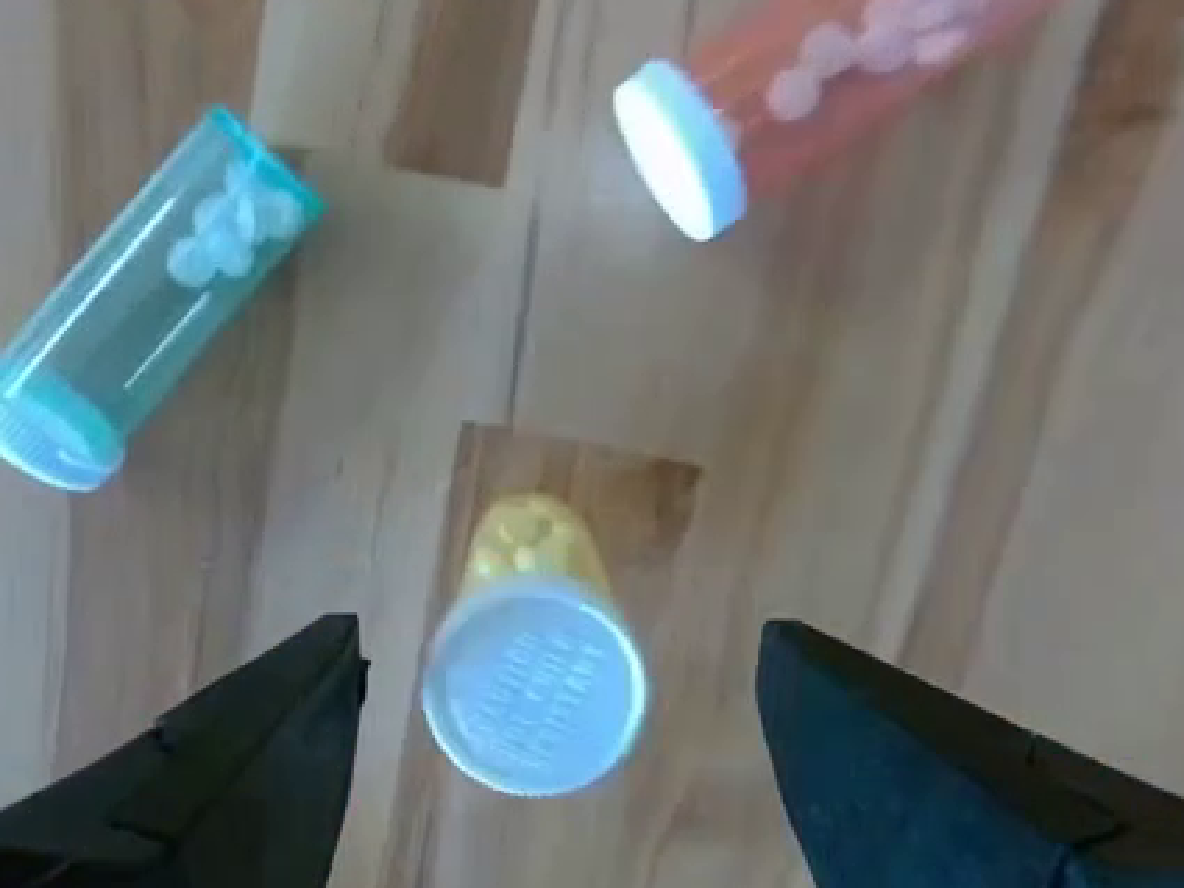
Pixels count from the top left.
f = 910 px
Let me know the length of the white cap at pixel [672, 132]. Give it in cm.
2.7
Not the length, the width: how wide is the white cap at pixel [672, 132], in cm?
1.4
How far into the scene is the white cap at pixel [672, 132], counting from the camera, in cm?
13.6
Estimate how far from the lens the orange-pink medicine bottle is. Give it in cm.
14.2
